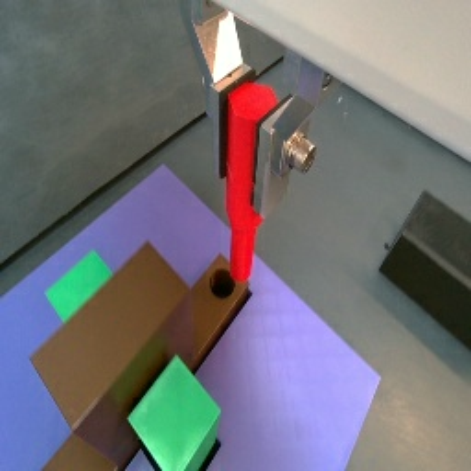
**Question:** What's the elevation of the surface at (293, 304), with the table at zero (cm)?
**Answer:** 5.3 cm.

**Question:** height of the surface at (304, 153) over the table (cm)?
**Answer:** 18.1 cm.

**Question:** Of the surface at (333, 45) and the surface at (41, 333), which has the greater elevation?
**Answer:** The surface at (333, 45).

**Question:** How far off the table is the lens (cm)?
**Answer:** 24.9 cm.

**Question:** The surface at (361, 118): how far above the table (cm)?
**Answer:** 0.0 cm.

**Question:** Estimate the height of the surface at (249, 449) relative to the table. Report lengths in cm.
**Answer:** 5.4 cm.

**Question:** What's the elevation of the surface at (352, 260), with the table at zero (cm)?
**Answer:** 0.0 cm.

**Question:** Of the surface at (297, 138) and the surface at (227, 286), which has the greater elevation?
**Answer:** The surface at (297, 138).

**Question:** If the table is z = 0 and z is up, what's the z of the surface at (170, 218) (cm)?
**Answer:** 5.4 cm.

